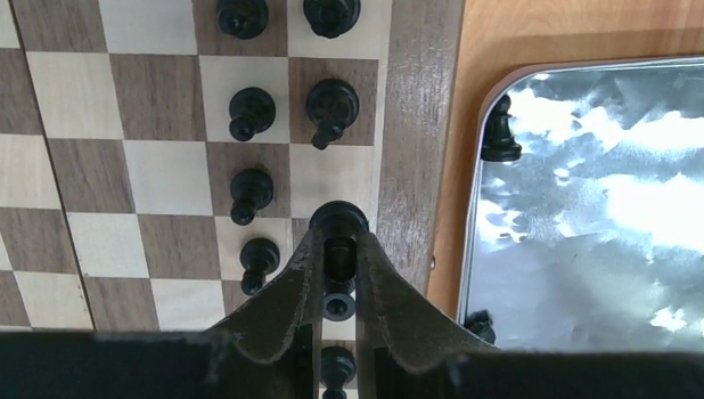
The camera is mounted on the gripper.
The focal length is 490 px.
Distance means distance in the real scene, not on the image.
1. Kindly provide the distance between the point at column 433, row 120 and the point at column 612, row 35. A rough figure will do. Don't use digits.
Eight centimetres.
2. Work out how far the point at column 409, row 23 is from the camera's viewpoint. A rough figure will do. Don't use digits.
Fifteen centimetres.
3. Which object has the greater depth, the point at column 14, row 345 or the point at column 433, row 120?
The point at column 433, row 120.
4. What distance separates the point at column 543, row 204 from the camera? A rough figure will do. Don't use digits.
Twenty-one centimetres.
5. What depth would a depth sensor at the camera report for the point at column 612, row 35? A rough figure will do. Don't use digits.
Eighteen centimetres.
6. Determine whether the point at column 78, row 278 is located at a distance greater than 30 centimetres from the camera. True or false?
False.
